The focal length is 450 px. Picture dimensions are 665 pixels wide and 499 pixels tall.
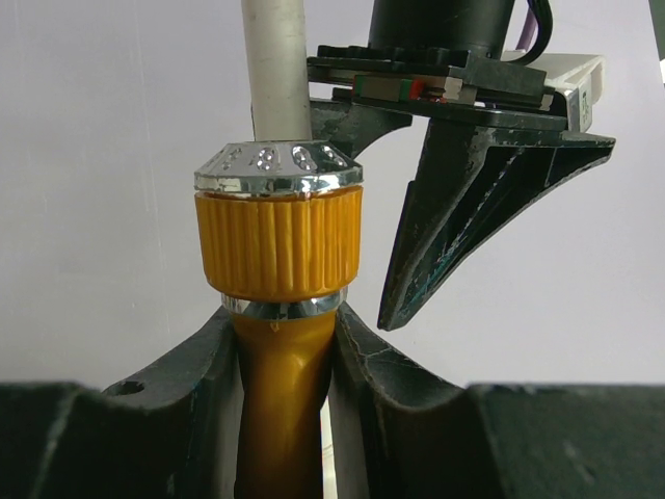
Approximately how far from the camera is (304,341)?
0.333 feet

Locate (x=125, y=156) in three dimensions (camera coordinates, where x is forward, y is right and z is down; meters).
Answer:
(0.533, -0.256, -0.115)

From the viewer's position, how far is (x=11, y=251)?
1.646 feet

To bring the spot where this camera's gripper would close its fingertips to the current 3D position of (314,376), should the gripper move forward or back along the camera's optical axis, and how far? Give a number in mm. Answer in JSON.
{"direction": "back", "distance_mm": 43}

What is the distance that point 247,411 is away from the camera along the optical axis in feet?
0.343

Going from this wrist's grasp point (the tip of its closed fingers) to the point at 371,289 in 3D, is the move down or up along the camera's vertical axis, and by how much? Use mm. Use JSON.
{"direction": "down", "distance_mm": 32}

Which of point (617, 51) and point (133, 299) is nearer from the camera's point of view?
point (133, 299)

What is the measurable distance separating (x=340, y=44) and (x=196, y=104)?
0.202m

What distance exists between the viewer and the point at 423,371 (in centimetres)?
8.6

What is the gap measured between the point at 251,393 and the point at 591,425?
0.081 meters

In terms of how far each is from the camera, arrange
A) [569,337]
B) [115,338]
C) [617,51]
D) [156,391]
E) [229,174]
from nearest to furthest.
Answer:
1. [156,391]
2. [229,174]
3. [115,338]
4. [569,337]
5. [617,51]

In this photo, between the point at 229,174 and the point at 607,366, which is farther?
the point at 607,366

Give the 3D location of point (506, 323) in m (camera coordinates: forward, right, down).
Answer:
(0.574, 0.213, 0.092)

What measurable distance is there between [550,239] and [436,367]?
0.217 metres

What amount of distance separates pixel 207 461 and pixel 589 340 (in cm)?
62.3

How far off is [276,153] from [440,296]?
1.621 feet

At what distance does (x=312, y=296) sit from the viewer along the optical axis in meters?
0.098

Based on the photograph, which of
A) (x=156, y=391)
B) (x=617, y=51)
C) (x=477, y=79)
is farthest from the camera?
(x=617, y=51)

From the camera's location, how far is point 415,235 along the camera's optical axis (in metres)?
0.158

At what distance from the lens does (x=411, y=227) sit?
15.8 centimetres

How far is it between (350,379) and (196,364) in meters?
0.030

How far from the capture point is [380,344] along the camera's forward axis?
0.100 metres

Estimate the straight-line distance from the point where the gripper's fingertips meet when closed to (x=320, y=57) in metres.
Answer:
0.101

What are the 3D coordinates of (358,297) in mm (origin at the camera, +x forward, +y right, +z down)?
(555, 31, 59)

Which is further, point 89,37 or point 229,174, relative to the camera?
point 89,37

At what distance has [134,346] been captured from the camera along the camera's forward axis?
513 millimetres

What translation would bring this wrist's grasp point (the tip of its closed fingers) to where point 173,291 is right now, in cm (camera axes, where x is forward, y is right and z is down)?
(37.7, -17.7, 3.3)
